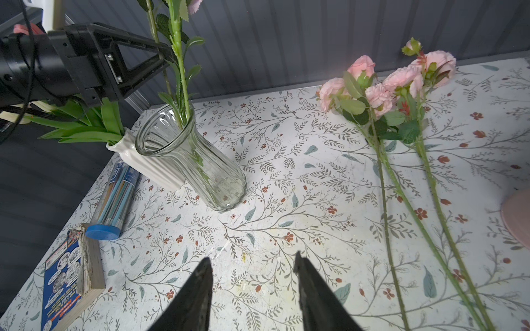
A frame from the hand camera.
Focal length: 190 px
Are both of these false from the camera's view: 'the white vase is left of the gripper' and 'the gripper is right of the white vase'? no
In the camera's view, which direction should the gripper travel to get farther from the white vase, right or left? right
